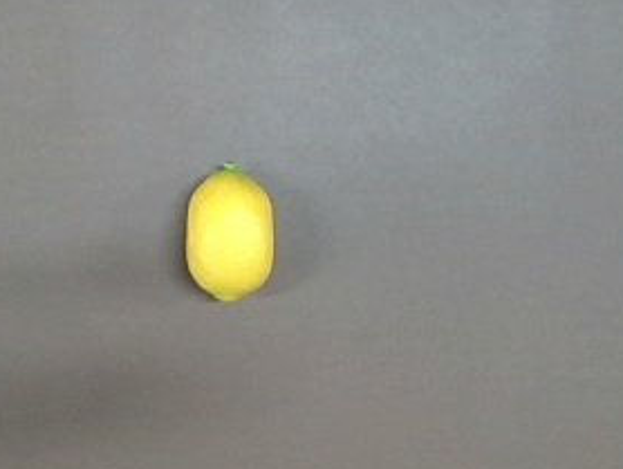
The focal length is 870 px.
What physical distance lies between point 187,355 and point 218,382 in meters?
0.03

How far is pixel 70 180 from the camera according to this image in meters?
0.59

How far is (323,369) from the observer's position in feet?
2.05

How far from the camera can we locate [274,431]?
24.65 inches

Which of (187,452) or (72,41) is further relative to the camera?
(187,452)

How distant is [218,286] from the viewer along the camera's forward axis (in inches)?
22.06

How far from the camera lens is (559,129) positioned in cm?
62.1

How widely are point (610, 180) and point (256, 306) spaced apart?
263 millimetres

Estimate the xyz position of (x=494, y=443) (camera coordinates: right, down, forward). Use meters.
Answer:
(0.130, 0.151, 0.641)

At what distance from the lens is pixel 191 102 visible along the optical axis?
595 mm

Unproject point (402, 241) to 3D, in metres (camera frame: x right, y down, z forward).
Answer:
(0.062, 0.005, 0.619)

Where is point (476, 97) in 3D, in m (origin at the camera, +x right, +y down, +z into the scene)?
(0.112, -0.095, 0.613)

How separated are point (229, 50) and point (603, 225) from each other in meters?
0.29

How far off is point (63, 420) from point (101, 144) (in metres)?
0.20

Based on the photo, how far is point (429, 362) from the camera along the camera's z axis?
2.069ft

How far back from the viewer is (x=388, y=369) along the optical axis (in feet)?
2.06

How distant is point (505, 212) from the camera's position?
624mm

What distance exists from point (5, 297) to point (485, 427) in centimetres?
35.6

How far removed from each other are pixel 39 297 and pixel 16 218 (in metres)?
0.06
